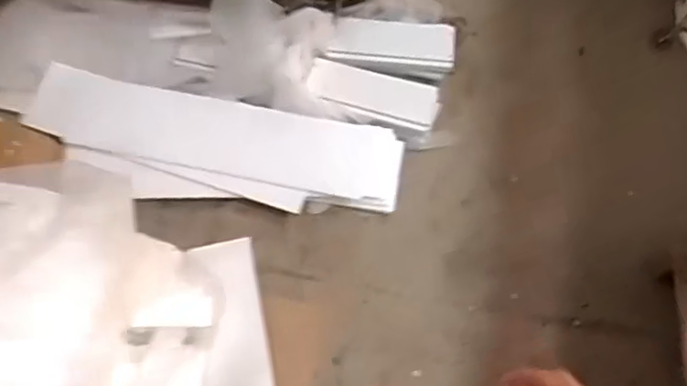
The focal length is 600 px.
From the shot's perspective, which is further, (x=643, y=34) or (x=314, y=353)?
(x=643, y=34)

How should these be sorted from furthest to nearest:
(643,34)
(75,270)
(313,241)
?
(643,34) → (313,241) → (75,270)

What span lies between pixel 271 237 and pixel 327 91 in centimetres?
36.5

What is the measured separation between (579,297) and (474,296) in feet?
0.73

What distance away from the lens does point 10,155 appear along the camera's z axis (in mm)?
1296

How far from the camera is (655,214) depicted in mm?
1322

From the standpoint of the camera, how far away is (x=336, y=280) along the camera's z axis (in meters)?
1.34

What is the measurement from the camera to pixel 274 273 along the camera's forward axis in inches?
53.13

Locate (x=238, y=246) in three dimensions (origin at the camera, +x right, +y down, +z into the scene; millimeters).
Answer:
(-208, 106, 1191)

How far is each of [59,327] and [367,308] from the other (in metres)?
0.62

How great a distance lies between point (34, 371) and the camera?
1.02 m

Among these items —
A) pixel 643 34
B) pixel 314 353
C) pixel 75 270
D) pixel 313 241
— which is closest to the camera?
pixel 75 270

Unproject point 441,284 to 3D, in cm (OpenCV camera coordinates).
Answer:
(21.4, 20.1, 131.9)

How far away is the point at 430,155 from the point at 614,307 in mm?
506

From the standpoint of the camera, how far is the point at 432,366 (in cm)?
124.5

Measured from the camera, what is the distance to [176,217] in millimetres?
1328

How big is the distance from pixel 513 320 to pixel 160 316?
2.436 feet

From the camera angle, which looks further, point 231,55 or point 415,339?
point 231,55

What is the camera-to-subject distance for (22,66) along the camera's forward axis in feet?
4.78

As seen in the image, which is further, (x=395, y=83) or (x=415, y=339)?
(x=395, y=83)

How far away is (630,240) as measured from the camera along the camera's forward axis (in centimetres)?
130.8

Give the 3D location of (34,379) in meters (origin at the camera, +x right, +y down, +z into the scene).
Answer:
(-0.527, 0.318, 1.028)

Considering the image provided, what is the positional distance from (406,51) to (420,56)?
0.121 ft
